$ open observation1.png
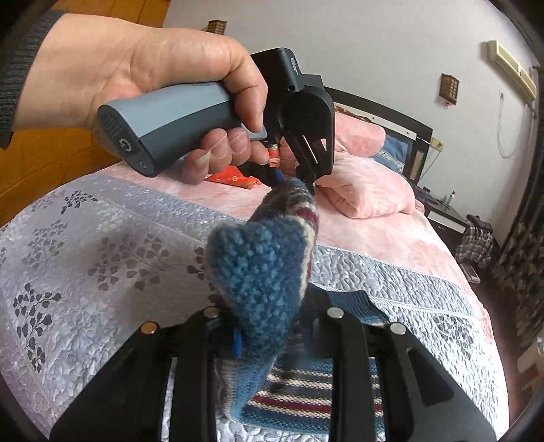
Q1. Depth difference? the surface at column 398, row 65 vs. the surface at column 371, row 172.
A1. 37.5 cm

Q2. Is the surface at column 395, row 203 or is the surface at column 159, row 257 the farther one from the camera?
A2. the surface at column 395, row 203

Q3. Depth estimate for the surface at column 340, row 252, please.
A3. 51.8 cm

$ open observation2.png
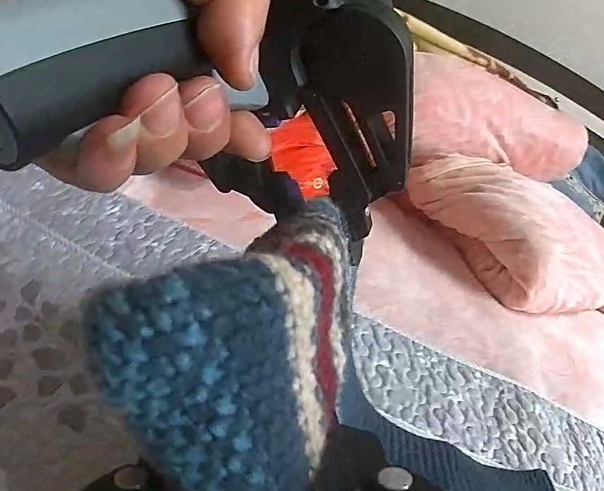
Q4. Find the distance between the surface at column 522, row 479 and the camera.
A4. 35.5 cm

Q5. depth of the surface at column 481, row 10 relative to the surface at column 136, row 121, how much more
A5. 128.1 cm

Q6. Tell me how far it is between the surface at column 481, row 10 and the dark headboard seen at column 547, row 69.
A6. 32.4 cm

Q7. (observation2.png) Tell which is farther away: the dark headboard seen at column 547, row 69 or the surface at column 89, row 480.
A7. the dark headboard seen at column 547, row 69

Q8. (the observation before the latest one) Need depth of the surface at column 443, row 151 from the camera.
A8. 129.2 cm

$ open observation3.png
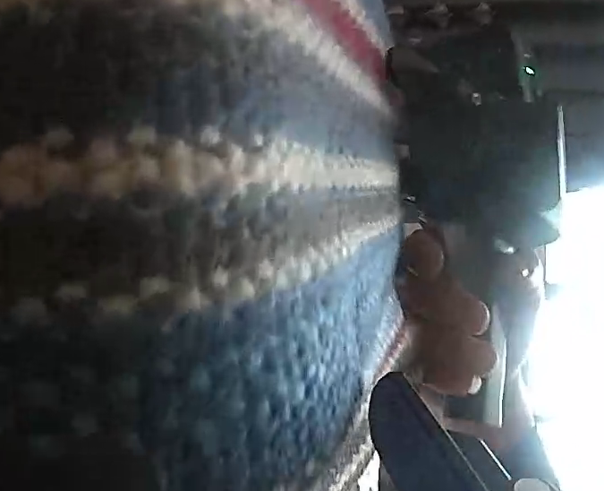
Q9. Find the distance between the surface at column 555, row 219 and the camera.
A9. 21.2 cm

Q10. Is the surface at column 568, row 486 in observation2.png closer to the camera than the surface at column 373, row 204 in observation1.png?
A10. yep

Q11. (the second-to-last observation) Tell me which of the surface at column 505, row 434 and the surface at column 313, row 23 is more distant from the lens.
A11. the surface at column 505, row 434

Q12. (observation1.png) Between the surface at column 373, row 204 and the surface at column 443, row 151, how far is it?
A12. 140.4 cm

